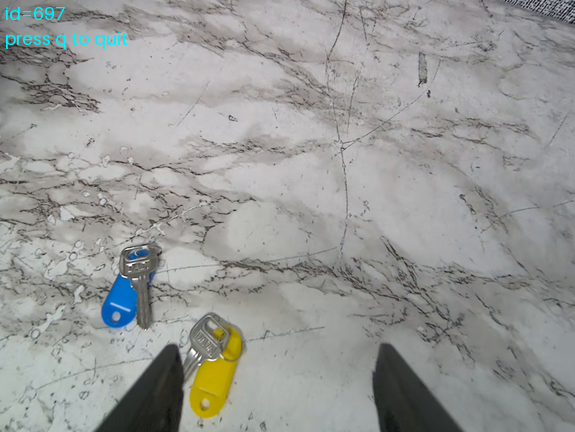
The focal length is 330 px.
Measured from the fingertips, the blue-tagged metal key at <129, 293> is 16 cm away.
